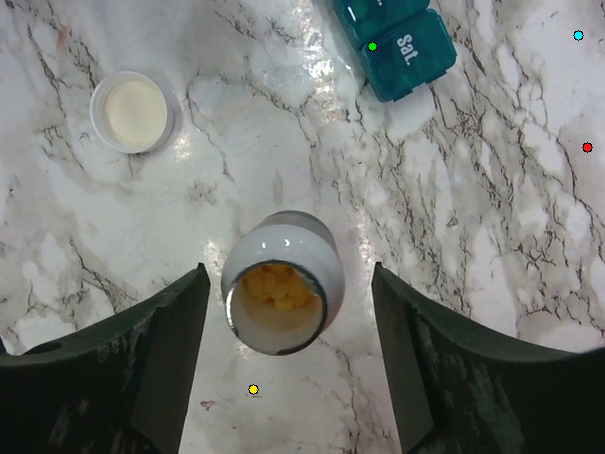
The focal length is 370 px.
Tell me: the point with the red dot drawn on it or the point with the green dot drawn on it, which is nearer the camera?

point with the green dot drawn on it

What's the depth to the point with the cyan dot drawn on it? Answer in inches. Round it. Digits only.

8

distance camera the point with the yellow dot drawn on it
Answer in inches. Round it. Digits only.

9

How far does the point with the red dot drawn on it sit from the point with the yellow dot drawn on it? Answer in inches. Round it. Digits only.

9

